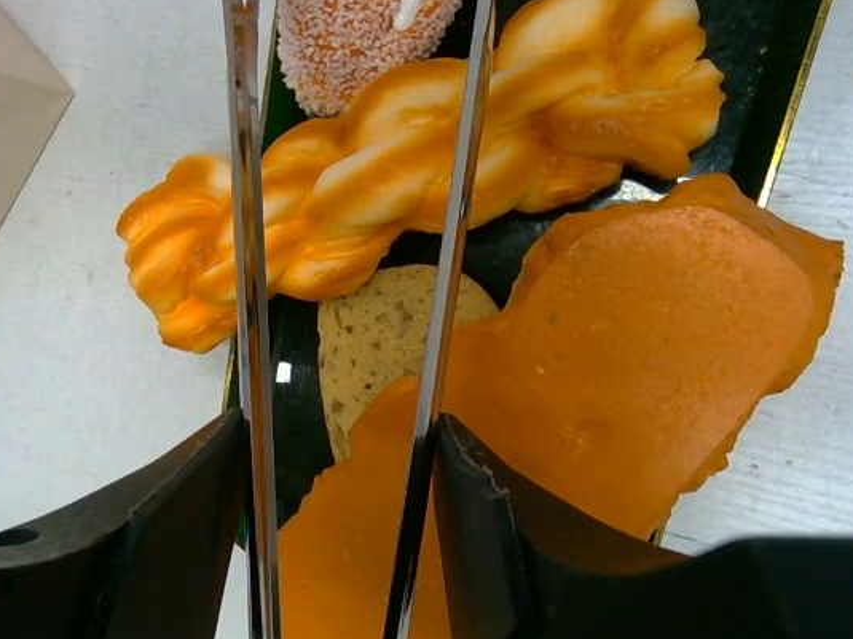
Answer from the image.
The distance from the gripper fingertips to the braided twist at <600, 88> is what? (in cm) Estimated at 13.2 centimeters.
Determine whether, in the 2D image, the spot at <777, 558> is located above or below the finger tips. In the 2D image, the spot at <777, 558> is below the finger tips.
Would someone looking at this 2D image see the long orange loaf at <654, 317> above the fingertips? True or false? True.
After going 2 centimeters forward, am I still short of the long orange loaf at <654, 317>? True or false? True.
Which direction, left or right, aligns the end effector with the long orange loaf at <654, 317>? From what I can see, right.
